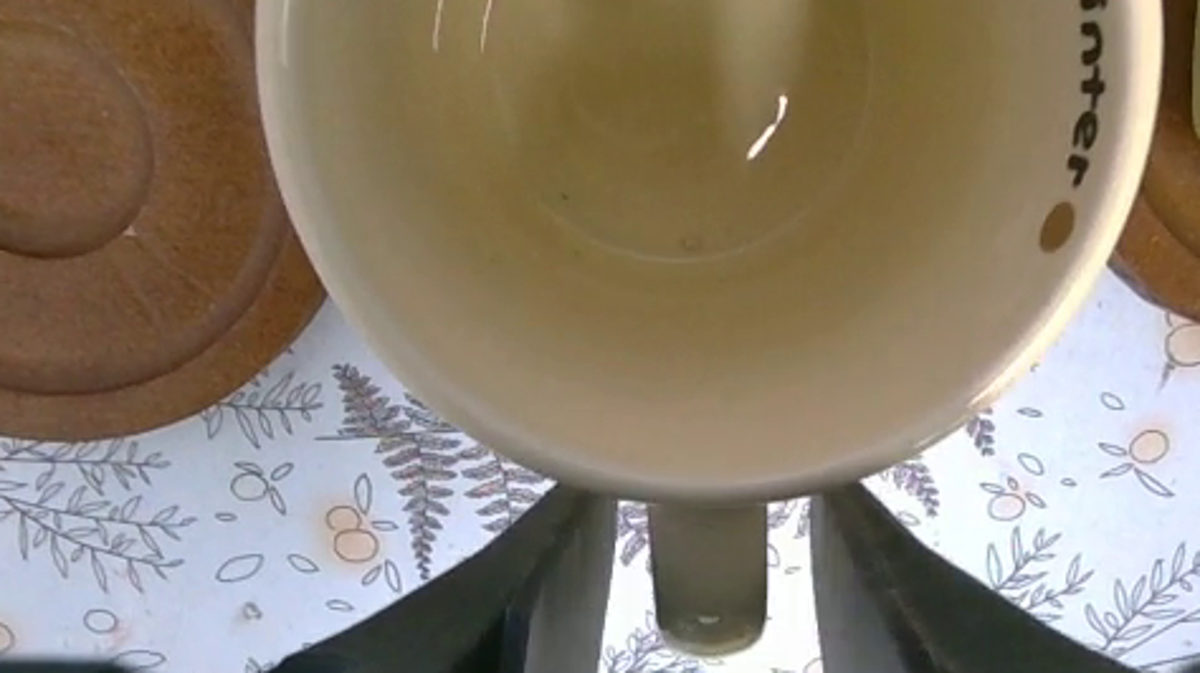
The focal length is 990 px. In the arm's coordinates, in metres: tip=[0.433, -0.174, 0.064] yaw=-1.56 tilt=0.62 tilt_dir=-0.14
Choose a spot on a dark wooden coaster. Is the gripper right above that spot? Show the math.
Dark wooden coaster: pixel (115, 271)
Spot straight below the gripper: (708, 483)
Offset right in the image ≈ -0.104 m
Offset up in the image ≈ 0.026 m
Image right, in the arm's axes = (cos(yaw), sin(yaw)) = (cos(-1.56), sin(-1.56)) = (0.011, -1.000)
Image up, in the arm's axes = (-sin(yaw), cos(yaw)) = (1.000, 0.011)
Move = offset right × image right + offset up × image up = -0.104 × (0.011, -1.000) + 0.026 × (1.000, 0.011) = (0.025, 0.104) m
Goal = tip + move = (0.433, -0.174) + (0.025, 0.104) = (0.458, -0.070) m
Distance to move = √(0.025² + 0.104²) = 0.107 m
Lined up (within 0.02 m)? 0.107 ≥ 0.02, so no
